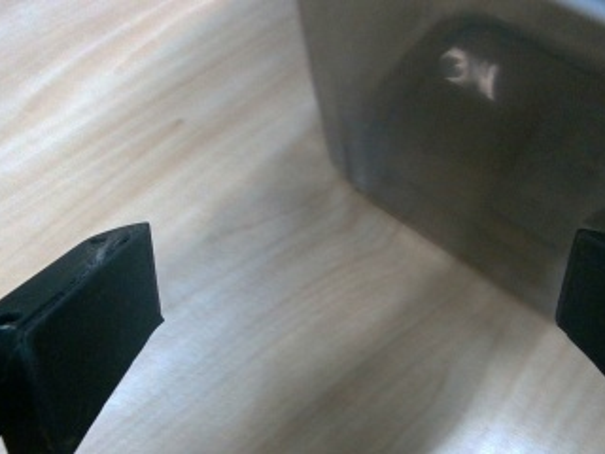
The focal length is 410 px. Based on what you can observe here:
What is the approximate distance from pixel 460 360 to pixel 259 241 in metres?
0.086

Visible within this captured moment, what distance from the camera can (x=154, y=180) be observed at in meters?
0.178

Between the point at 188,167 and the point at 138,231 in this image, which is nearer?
the point at 138,231

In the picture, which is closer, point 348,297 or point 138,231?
point 138,231

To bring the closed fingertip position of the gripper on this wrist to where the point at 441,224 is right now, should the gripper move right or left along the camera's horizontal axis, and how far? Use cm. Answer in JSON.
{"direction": "right", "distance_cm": 3.8}

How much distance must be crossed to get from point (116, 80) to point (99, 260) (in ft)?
0.527

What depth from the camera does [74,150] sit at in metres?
0.188

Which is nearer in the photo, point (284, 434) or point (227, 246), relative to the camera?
point (284, 434)

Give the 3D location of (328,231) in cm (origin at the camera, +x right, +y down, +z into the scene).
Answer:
(1.0, 0.2, 16.3)

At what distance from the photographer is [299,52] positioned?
20.4 cm

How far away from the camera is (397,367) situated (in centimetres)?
14.1

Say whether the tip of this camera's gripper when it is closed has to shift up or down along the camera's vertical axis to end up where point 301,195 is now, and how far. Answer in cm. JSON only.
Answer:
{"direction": "up", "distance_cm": 2.0}

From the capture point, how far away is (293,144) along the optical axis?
18.1 cm

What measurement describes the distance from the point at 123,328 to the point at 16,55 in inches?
8.16

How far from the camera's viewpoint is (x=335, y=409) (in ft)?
0.450

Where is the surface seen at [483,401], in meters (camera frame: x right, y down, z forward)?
(0.061, 0.059, 0.134)

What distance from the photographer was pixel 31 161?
187 millimetres

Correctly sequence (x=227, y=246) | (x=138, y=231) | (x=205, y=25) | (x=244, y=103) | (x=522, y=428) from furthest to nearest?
(x=205, y=25) → (x=244, y=103) → (x=227, y=246) → (x=522, y=428) → (x=138, y=231)

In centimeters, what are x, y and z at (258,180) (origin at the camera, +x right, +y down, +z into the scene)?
(-1.9, -2.0, 17.5)

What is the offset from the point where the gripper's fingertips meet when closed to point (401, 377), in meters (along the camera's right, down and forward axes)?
(0.020, 0.044, 0.026)

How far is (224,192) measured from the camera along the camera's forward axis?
174 millimetres

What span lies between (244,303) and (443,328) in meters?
0.073

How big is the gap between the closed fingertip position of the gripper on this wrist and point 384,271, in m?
0.046

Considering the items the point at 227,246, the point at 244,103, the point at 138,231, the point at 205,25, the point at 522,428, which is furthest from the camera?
the point at 205,25

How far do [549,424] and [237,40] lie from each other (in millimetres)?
211

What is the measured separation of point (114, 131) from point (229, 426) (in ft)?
0.450

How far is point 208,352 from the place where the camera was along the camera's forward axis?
0.148 metres
